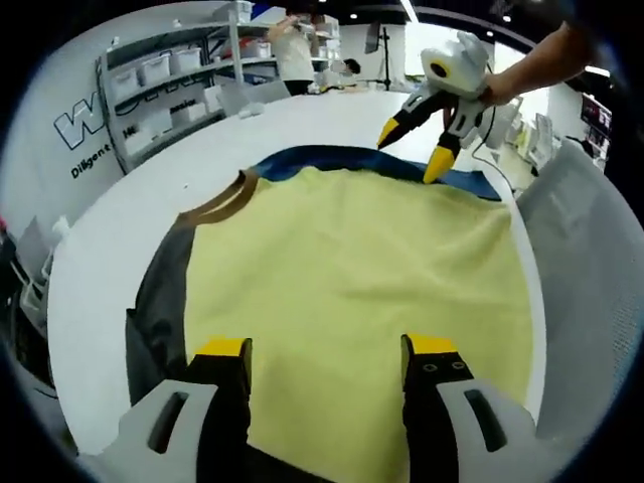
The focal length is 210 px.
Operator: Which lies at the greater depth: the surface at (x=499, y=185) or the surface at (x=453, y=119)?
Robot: the surface at (x=499, y=185)
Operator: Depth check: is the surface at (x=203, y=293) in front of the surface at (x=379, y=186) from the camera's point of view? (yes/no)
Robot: yes
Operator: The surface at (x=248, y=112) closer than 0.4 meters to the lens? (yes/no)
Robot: no
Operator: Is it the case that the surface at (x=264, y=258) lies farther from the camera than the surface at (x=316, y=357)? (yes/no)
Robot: yes
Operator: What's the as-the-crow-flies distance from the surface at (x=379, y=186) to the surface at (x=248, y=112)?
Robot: about 0.873 meters
